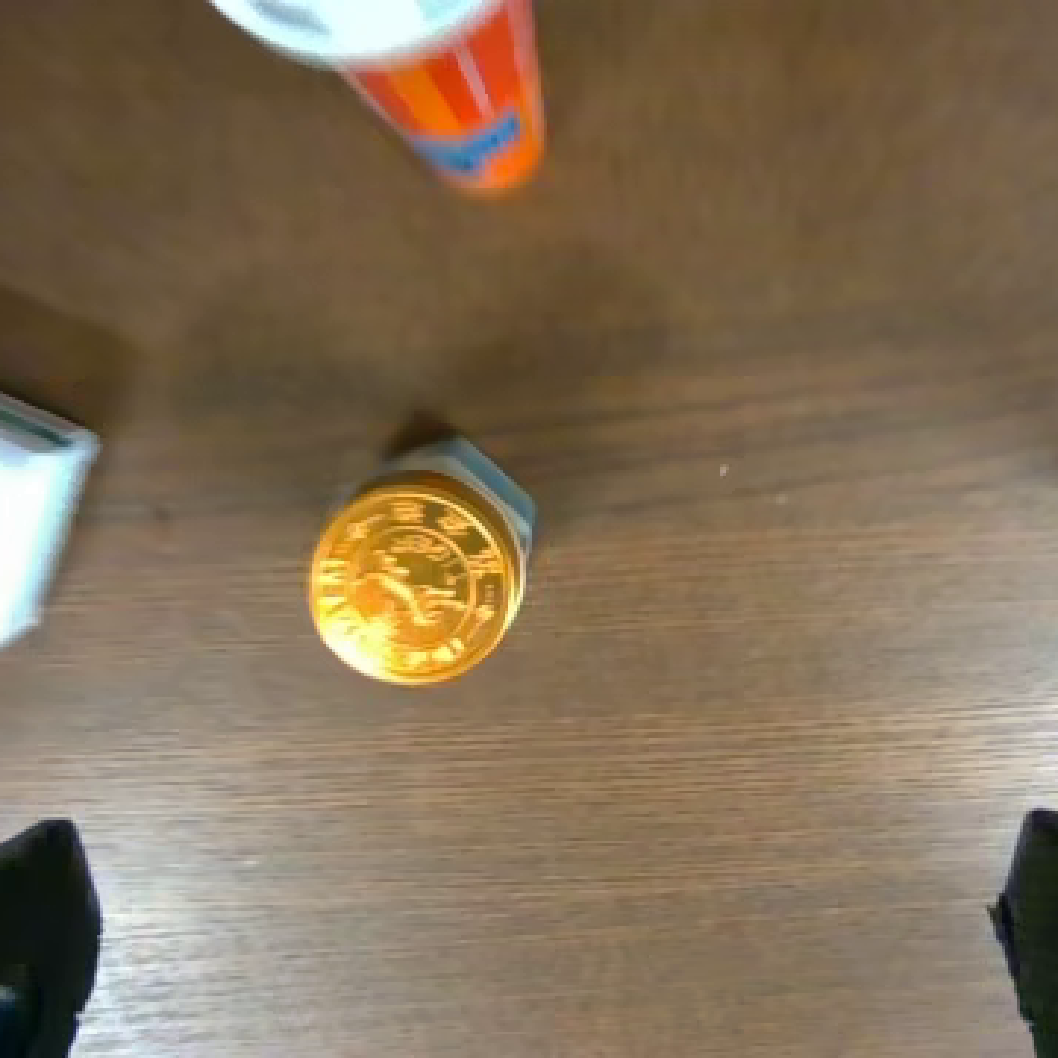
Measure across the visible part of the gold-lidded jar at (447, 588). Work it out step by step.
Actual size ≈ 3.7 cm
Edges: (351, 502), (502, 637)
Apparent size = √((502 - 351)² + (637 - 502)²) = 203 px
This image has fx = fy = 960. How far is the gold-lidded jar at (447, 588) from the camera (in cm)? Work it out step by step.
Depth = focal length × actual size / apparent size = 960 × 3.7 / 203 = 17.5 cm
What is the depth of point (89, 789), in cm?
24.4
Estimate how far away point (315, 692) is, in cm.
23.6
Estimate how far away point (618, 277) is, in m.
0.213
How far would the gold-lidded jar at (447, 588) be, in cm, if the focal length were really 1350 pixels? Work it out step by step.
Depth = focal length × actual size / apparent size = 1350 × 3.7 / 203 = 24.6 cm
